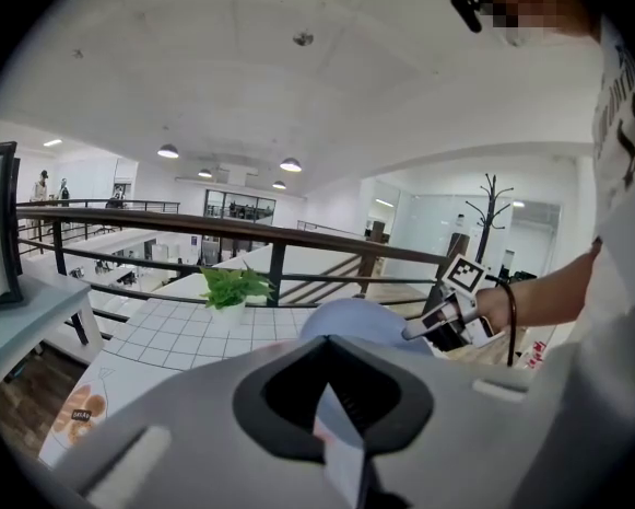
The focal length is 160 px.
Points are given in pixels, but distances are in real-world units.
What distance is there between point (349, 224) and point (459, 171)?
101.57 inches

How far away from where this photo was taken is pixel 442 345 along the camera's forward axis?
0.248 meters

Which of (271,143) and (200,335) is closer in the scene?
(200,335)

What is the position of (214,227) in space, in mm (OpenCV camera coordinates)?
(-427, -115, 620)

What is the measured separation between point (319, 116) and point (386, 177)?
2062 millimetres

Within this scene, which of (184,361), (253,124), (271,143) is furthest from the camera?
(271,143)

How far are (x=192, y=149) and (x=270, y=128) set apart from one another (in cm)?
312.3

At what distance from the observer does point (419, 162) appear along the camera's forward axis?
6.000 ft

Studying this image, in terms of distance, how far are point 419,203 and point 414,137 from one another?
2457mm

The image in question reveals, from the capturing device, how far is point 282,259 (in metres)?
0.777

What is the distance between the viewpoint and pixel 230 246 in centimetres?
701.1

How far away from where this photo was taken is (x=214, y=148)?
14.821 ft

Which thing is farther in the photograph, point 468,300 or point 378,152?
point 378,152

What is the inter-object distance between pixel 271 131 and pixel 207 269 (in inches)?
187.94

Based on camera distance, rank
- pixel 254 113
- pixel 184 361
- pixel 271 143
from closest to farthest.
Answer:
pixel 184 361 < pixel 254 113 < pixel 271 143

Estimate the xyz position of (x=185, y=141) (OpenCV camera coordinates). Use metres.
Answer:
(-4.199, -3.576, 3.804)

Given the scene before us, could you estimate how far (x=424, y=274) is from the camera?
331.6 cm

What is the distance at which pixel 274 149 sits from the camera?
182.00 inches

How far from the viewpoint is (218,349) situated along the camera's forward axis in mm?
347

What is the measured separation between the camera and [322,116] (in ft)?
9.865

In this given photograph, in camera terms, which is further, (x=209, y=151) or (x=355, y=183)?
(x=209, y=151)

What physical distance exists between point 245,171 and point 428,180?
5.852 m

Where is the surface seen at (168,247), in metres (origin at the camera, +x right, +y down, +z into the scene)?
(-6.178, -0.293, 5.520)
